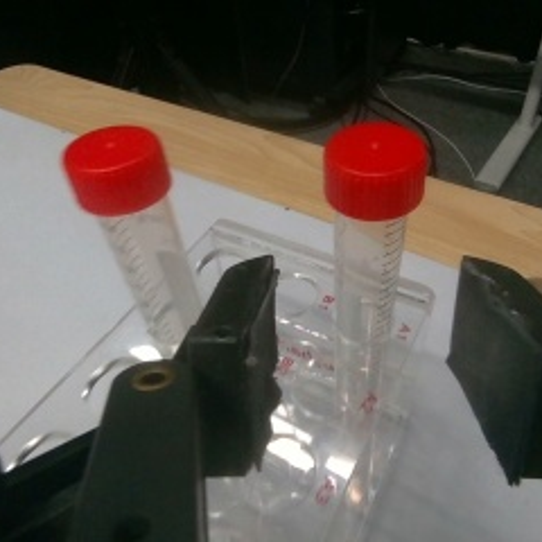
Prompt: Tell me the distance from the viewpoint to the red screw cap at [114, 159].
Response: 3.9 in.

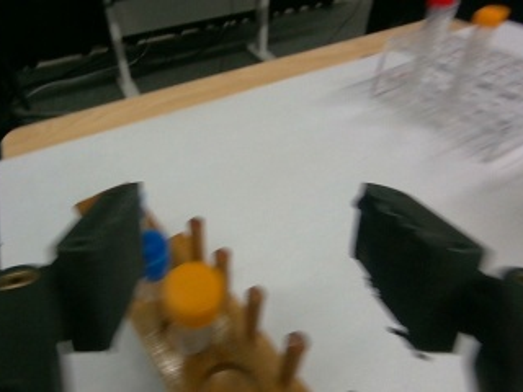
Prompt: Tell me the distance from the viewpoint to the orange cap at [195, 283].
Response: 5.0 in.

